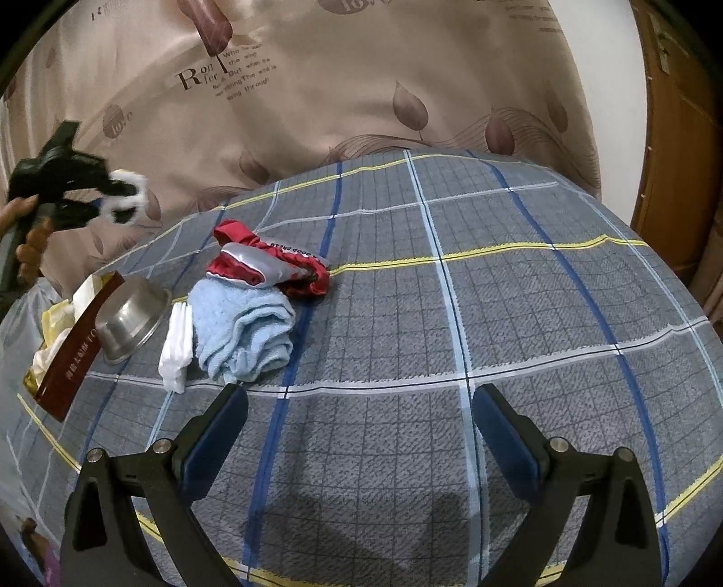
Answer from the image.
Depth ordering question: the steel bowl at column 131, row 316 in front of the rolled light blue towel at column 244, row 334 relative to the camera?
no
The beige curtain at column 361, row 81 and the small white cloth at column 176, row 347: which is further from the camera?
beige curtain
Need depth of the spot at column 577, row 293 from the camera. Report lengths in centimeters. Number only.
15.3
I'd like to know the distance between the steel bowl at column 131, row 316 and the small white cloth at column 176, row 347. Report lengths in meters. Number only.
0.138
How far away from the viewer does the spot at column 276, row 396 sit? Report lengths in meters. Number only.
0.155
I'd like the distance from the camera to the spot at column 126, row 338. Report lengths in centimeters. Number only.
22.1
